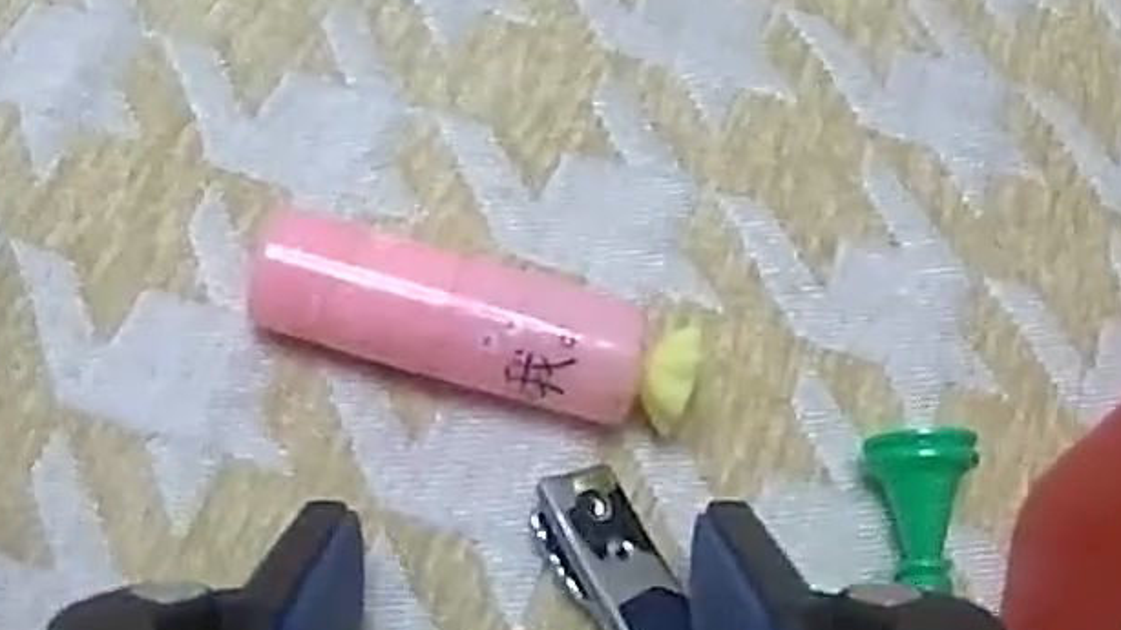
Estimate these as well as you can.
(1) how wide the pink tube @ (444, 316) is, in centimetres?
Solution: 1.6 cm.
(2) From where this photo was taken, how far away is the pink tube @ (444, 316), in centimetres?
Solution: 17.4 cm.
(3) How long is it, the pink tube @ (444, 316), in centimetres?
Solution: 5.2 cm.
